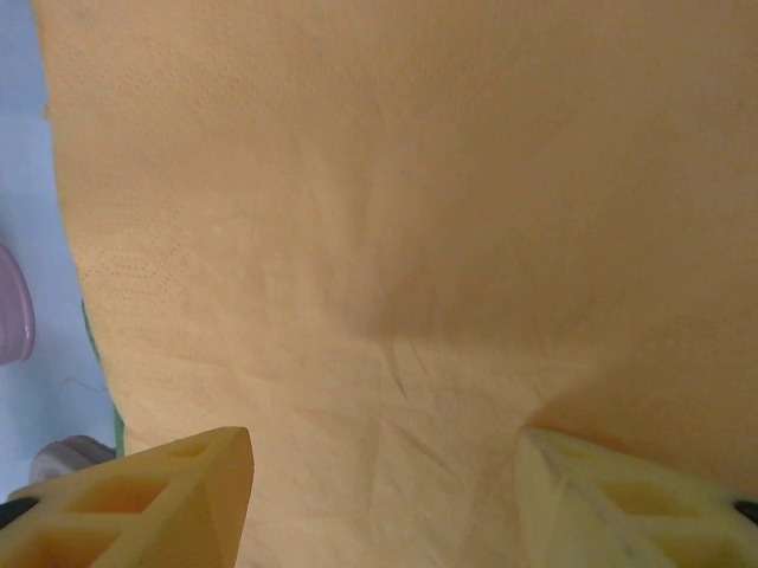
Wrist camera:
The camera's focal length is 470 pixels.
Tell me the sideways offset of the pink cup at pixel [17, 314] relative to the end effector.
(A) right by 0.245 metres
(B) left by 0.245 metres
B
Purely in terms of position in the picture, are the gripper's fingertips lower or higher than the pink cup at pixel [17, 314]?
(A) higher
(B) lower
B
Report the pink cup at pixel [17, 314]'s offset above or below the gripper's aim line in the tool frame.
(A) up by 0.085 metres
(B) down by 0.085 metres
B
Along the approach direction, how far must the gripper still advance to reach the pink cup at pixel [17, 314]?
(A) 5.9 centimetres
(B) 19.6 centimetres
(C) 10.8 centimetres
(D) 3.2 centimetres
B
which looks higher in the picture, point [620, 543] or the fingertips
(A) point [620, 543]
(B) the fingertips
B
